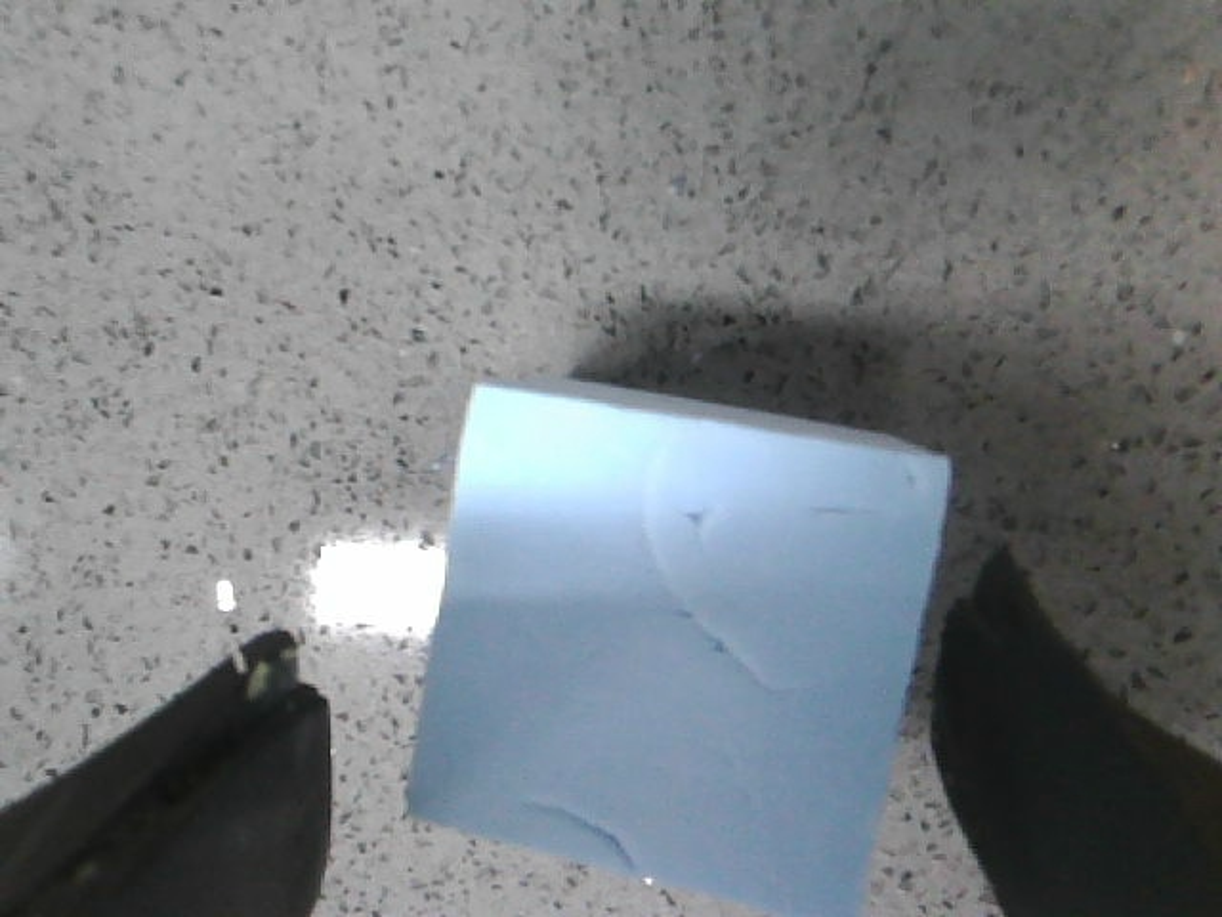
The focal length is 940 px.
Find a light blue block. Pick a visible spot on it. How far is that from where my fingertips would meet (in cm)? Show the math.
Where the fingertips would meet: pixel (629, 694), depth ≈ 11.7 cm
Light blue block: pixel (690, 581), depth ≈ 11.7 cm
Ahead = object depth - fingertip depth = 11.7 - 11.7 = 0.0 cm
Right of the fingertips ≈ 0.8 cm
Down from the fingertips ≈ -1.4 cm
Total distance = √(ahead² + right² + down²) = √(0.0² + 0.8² + (-1.4)²) = 1.6 cm
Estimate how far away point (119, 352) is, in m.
0.190
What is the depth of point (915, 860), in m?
0.173
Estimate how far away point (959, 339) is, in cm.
16.6
